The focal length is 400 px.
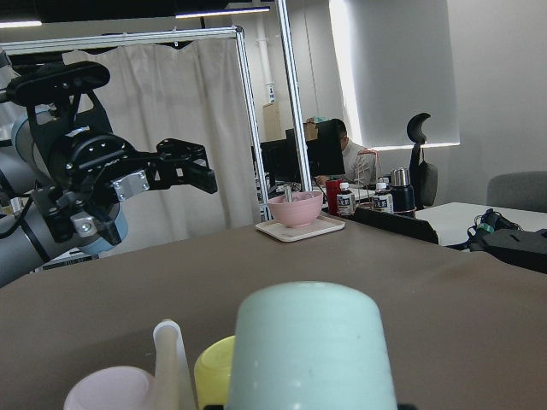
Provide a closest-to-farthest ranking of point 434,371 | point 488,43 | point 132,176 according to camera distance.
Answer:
point 132,176
point 434,371
point 488,43

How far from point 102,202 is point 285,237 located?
0.922 m

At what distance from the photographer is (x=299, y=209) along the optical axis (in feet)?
4.223

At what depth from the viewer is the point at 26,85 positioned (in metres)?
0.318

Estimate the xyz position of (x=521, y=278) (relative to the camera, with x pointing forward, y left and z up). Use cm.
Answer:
(68.7, -43.1, -13.0)

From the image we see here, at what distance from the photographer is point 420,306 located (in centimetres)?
64.5

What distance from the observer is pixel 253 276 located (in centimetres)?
92.4

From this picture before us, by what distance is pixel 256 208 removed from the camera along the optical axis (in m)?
2.128

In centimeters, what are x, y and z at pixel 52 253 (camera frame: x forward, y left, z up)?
(46.1, 25.9, -5.8)

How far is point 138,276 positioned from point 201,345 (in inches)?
20.02

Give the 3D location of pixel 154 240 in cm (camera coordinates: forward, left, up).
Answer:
(196.1, 59.7, -18.2)

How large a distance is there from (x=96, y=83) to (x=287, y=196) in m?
1.065

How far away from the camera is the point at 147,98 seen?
1.899 metres

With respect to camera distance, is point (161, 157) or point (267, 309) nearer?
point (267, 309)

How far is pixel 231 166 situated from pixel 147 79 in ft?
1.893

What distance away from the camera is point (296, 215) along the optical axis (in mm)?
1298

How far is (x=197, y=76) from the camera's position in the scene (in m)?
2.004

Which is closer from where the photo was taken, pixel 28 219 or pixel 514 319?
pixel 28 219

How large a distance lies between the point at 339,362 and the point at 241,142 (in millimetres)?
1946

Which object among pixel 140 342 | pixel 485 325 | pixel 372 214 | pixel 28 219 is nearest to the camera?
pixel 28 219

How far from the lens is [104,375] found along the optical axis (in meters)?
0.259

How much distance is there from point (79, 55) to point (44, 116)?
1.761 m

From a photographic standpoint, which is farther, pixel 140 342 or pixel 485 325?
pixel 140 342
